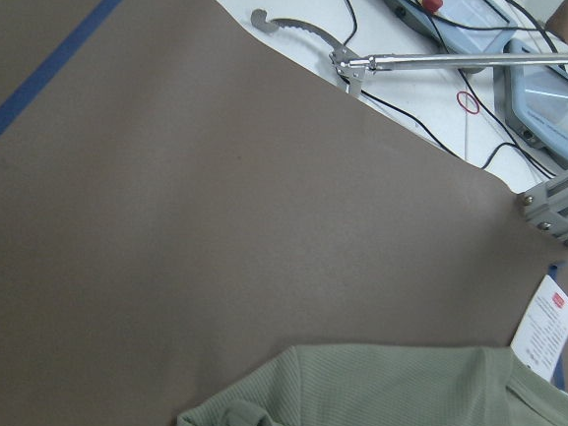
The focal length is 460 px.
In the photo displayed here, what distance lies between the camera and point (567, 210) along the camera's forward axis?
380mm

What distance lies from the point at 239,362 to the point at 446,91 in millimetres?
561

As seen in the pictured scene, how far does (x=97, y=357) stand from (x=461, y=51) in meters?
0.664

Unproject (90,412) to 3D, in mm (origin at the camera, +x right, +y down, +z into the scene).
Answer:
(-82, 84, 190)

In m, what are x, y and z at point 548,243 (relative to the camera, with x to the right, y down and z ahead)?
(0.229, 0.026, 0.400)

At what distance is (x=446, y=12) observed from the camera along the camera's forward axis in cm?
72.1

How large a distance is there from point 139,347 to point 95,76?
16.3 centimetres

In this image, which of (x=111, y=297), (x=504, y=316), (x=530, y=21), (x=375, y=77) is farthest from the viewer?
(x=530, y=21)

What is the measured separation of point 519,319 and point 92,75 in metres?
0.338

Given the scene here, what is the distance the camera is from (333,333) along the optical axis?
10.34 inches

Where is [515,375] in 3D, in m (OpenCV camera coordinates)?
(0.156, 0.109, 0.309)

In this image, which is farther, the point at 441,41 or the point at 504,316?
the point at 441,41

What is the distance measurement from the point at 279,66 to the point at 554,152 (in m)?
0.521

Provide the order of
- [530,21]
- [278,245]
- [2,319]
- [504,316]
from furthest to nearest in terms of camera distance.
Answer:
[530,21] → [504,316] → [278,245] → [2,319]

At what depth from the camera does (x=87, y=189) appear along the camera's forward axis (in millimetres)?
236

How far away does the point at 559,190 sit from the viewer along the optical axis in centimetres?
37.7

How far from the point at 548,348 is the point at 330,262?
0.189m

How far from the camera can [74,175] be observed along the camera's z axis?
9.32 inches

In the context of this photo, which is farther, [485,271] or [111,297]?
[485,271]

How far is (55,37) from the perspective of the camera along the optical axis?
10.71 inches

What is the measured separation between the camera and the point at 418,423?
0.850ft

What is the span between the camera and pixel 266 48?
356mm

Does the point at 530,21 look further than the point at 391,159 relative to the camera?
Yes
